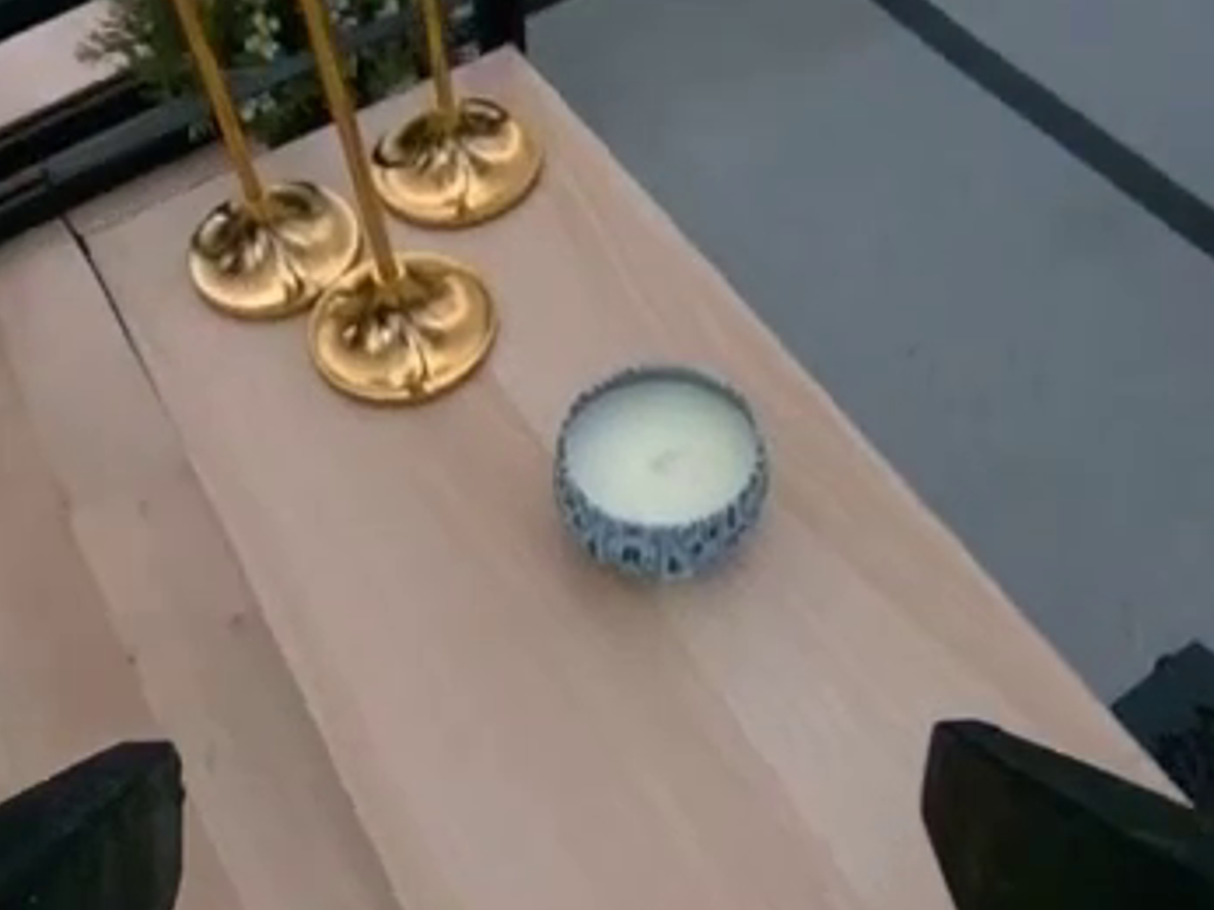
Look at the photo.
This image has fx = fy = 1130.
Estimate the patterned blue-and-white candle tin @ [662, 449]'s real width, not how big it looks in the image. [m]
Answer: 0.060 m
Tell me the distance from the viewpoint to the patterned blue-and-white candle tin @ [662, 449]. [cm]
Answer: 33.1 cm
